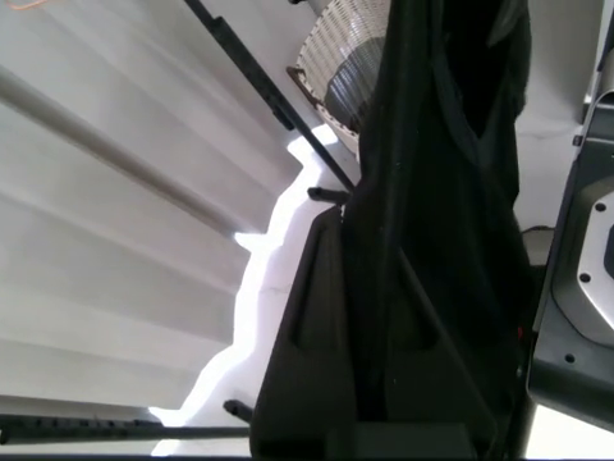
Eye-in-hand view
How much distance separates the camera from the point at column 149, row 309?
roughly 1038 mm
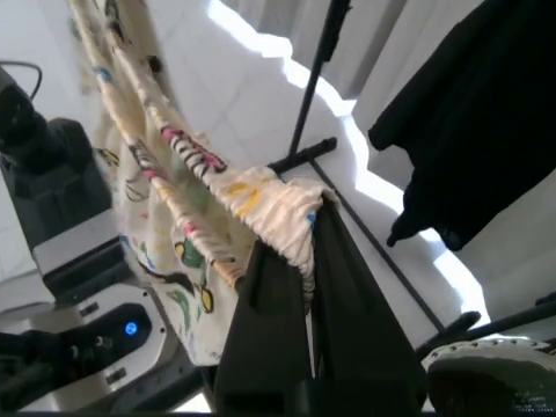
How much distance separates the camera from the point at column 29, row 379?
roughly 407 mm
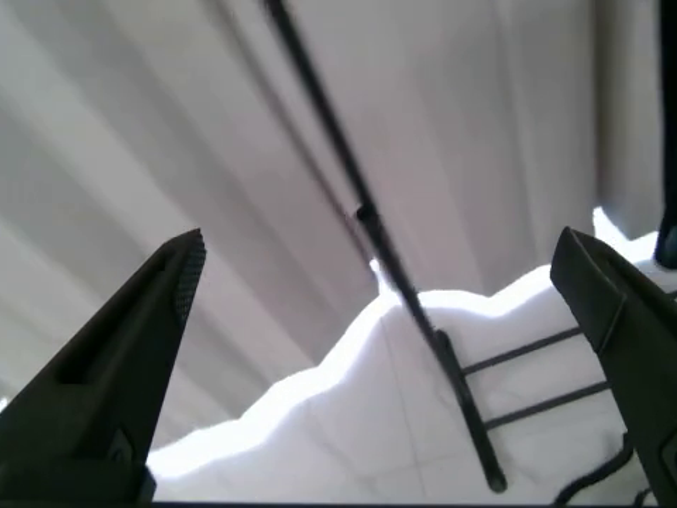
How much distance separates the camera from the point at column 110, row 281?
roughly 941 mm
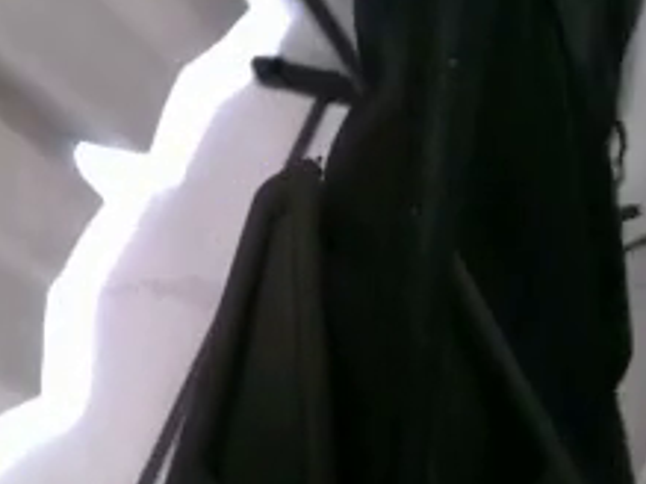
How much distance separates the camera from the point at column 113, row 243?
roughly 1293 mm
